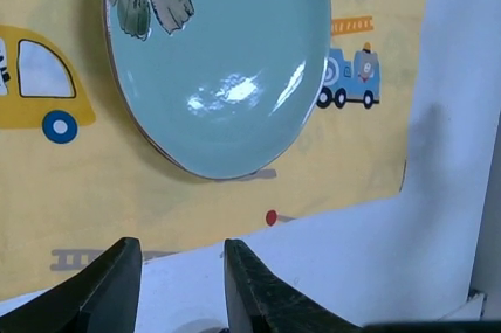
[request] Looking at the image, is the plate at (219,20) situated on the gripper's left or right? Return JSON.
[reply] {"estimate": "right"}
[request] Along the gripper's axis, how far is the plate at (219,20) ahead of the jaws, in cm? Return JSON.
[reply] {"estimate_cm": 20.1}
